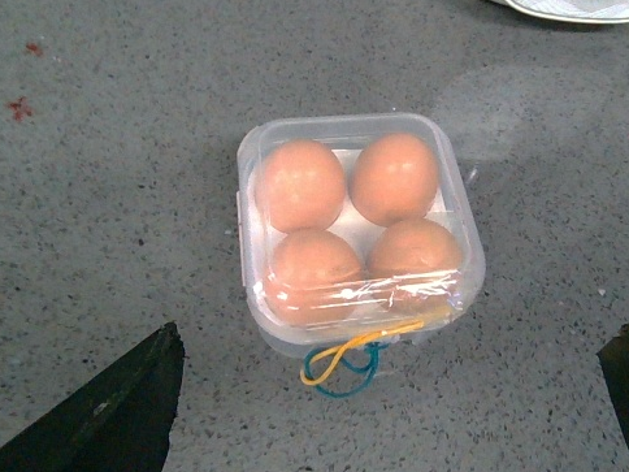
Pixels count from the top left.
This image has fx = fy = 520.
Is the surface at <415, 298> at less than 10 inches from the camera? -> Yep
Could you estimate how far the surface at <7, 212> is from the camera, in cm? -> 26.7 centimeters
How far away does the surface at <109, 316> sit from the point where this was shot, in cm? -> 24.6 centimeters
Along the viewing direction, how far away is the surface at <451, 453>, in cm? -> 23.0 centimeters
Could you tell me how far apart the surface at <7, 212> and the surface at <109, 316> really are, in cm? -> 7.9 centimeters
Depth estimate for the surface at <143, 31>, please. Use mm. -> 338 millimeters
